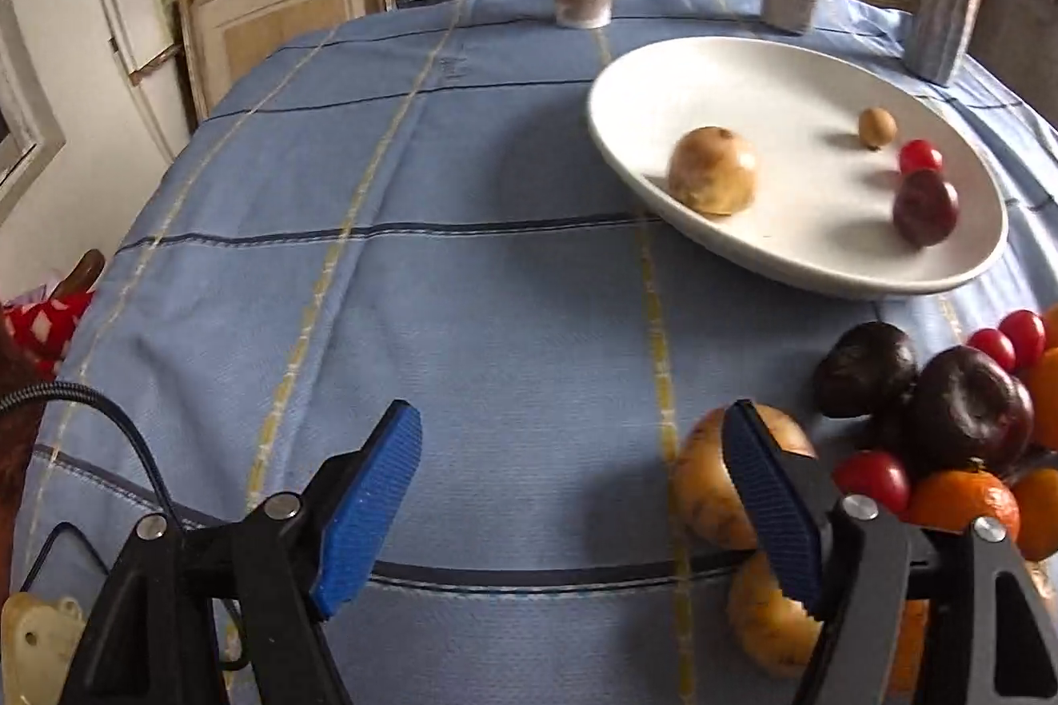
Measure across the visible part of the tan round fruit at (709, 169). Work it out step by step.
Real size ≈ 4.0 cm
Endpoints: (669, 163), (755, 177)
Size in pixels = √((755 - 669)² + (177 - 163)²) = 87 px
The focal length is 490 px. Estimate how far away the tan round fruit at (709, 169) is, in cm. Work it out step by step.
Depth = focal length × real size / size in pixels = 490 × 4.0 / 87 = 22.5 cm
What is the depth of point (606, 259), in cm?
22.7
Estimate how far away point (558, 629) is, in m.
0.124
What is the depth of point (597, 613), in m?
0.127
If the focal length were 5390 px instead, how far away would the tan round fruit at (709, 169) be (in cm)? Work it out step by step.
Depth = focal length × real size / size in pixels = 5390 × 4.0 / 87 = 247.8 cm
